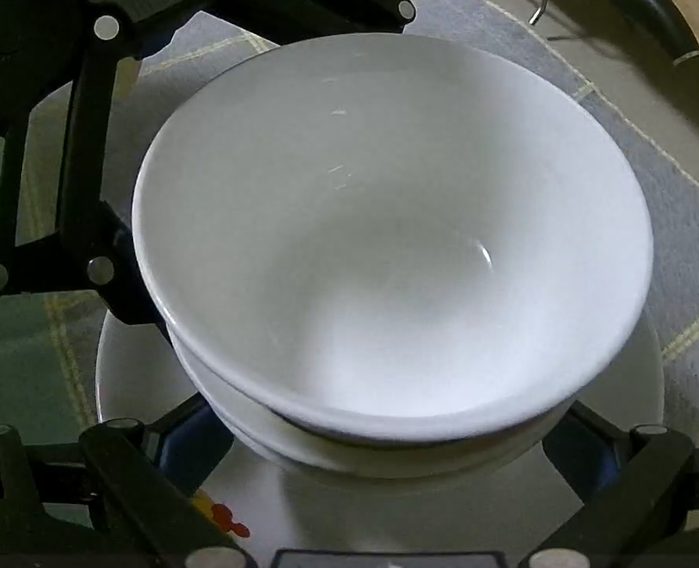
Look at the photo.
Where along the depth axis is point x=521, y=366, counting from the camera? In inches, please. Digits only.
5.0
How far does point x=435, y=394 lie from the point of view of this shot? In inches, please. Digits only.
5.2
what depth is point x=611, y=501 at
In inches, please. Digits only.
2.7
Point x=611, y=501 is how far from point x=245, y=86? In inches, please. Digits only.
4.6
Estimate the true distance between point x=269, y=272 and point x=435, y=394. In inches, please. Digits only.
2.0
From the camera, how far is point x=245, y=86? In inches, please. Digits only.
5.2
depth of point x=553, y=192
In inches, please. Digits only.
5.1
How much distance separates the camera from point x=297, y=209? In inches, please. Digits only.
5.9
